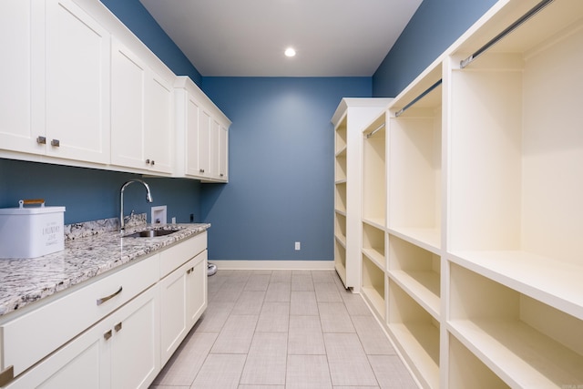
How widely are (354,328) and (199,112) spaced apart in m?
2.58

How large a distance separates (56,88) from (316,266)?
11.6 ft

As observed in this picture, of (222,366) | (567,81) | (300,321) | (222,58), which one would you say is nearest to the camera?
(567,81)

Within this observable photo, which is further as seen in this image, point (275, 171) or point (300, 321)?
point (275, 171)

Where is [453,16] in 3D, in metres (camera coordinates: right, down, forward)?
(1.22, -1.34, 2.00)

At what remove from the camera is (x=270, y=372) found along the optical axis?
170 centimetres

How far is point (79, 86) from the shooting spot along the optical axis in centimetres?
133

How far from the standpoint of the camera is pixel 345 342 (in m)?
2.05

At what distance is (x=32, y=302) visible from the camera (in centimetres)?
79

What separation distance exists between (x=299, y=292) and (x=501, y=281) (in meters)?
2.37

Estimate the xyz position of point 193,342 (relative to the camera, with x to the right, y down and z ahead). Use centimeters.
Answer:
(-75, 113, 202)

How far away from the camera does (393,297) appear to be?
2137 millimetres

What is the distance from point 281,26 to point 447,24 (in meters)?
1.58

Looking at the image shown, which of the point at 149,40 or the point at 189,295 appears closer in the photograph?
the point at 189,295

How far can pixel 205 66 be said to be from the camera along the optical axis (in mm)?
3697

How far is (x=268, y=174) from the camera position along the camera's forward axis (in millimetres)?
4031

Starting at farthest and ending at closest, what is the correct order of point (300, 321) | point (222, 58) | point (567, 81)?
point (222, 58) > point (300, 321) > point (567, 81)

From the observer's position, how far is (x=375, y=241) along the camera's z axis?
9.71 feet

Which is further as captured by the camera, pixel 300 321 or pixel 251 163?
pixel 251 163

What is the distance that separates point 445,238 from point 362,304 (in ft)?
5.59

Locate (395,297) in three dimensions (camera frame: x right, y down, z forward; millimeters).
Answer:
(841, 830, 2137)

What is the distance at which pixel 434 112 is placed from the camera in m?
2.08

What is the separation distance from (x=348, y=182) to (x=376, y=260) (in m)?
0.96
